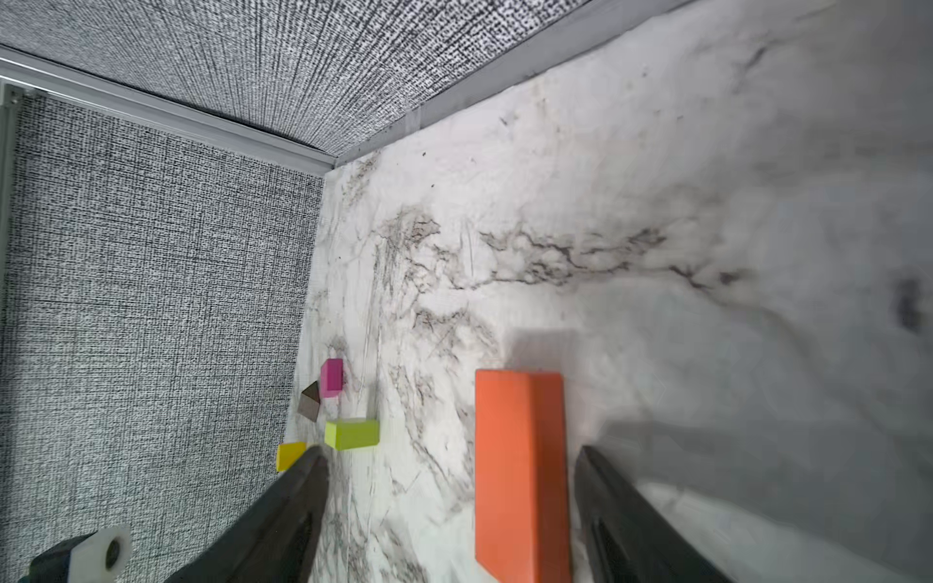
Is the magenta block at pixel x=332, y=371 less than 10 centimeters from the gripper's fingertips? (yes/no) no
Before approaching the orange block at pixel x=523, y=523, how far must I move horizontally and vertically to be lined up (centimeters)? Round it. Answer in a sentence. The end effector points straight at the orange block at pixel x=523, y=523 after shifting 2 centimeters to the right and 1 centimeter down.
how far away is the orange block at pixel x=523, y=523 from the camera in this shot
[centimeters] Round it. Answer in a sentence. The orange block at pixel x=523, y=523 sits 9 centimeters from the camera.
